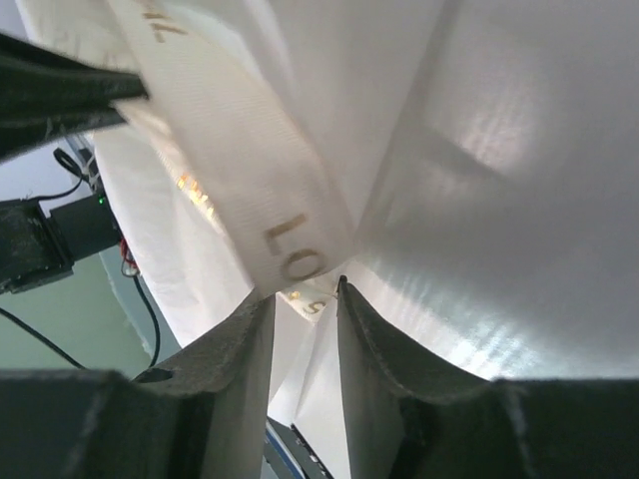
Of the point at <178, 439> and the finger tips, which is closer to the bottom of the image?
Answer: The point at <178, 439>
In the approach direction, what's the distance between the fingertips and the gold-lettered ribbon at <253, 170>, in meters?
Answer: ~0.016 m
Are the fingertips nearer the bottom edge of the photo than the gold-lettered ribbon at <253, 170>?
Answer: Yes
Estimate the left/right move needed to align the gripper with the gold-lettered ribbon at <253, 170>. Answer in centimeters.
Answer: Left 1.5 cm
